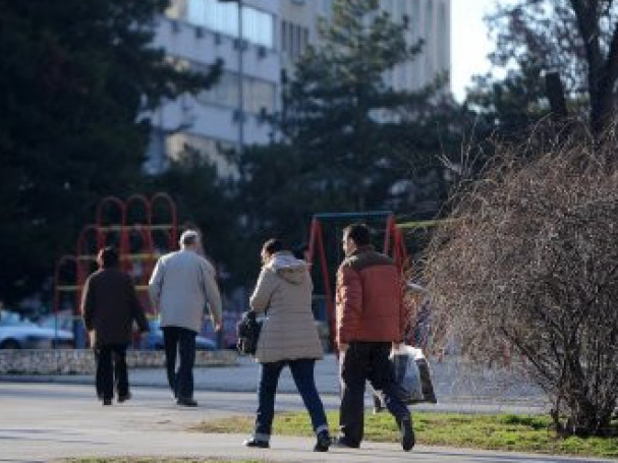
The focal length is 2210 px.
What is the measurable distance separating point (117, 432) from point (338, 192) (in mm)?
50712

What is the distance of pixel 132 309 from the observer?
22.6 metres

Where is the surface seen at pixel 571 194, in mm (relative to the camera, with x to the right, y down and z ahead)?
(1941, -271, 16329)

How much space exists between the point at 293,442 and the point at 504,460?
7.99ft

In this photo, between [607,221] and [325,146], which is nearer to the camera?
[607,221]

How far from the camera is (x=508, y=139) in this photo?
2058 cm

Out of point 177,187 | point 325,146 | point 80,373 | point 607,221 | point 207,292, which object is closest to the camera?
point 607,221

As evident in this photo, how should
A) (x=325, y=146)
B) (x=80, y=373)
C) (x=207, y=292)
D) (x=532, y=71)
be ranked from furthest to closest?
(x=325, y=146) > (x=532, y=71) > (x=80, y=373) > (x=207, y=292)

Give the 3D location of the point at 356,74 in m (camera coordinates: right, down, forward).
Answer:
(1.66, -5.43, 76.43)

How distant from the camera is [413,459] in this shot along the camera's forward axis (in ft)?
49.6

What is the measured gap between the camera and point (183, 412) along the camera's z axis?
20.8 meters

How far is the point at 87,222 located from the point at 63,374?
20.5m

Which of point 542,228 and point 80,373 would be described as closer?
point 542,228

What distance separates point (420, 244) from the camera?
20.6 m

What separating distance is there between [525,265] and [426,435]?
6.78 feet

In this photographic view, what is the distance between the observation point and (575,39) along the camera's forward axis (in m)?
40.1

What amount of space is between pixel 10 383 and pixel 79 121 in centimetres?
2262

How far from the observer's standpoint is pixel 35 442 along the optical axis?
16.6m

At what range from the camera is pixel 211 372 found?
31.8 metres

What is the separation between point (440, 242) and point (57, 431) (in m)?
3.49

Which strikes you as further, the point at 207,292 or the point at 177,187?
the point at 177,187

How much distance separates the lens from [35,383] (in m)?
28.4

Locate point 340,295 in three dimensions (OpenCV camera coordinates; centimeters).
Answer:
(23, 47, 1630)
